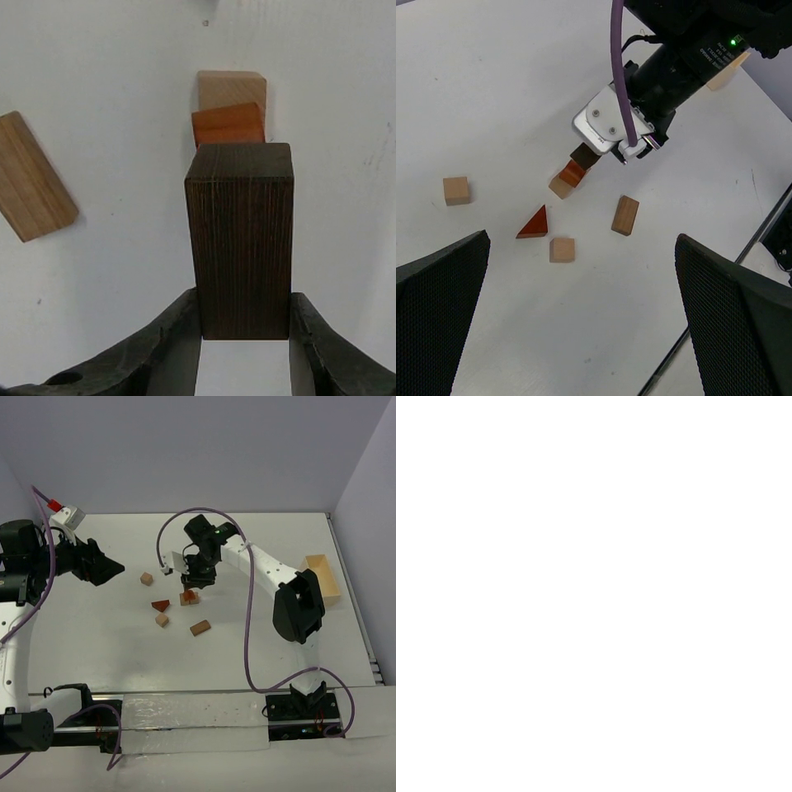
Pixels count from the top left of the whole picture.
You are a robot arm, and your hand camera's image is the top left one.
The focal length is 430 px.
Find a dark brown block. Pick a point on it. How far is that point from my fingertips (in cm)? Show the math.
Where the fingertips would meet: at (245, 299), depth ≈ 14.9 cm
Dark brown block: at (242, 238), depth ≈ 12.7 cm
Forward = object depth − fingertip depth = 12.7 − 14.9 = -2.2 cm
Right of the fingertips ≈ 0.0 cm
Down from the fingertips ≈ -2.1 cm
Total distance = √(forward² + right² + down²) = √((-2.2)² + 0.0² + (-2.1)²) = 3.0 cm
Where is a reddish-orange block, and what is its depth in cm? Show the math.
Location: (226, 123)
Edges: (193, 127), (263, 121)
Apparent size = √((263 − 193)² + (127 − 121)²) = 70 px
Physical size ≈ 3.1 cm
Depth = focal length × physical size / apparent size = 430 × 3.1 / 70 = 19.0 cm
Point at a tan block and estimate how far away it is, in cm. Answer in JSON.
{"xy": [230, 88], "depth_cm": 18.9}
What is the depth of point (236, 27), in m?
0.20
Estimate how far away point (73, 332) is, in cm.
27.0
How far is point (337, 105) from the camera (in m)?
0.23
